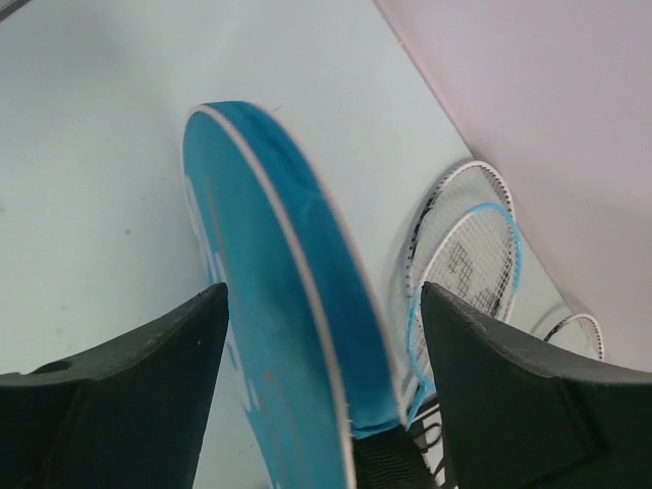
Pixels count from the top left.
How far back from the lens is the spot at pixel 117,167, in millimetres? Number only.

292

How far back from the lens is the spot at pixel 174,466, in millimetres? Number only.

97

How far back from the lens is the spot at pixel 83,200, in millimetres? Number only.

281

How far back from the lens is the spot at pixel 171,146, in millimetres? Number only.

312

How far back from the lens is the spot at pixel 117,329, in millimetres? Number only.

297

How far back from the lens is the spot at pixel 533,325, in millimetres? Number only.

614

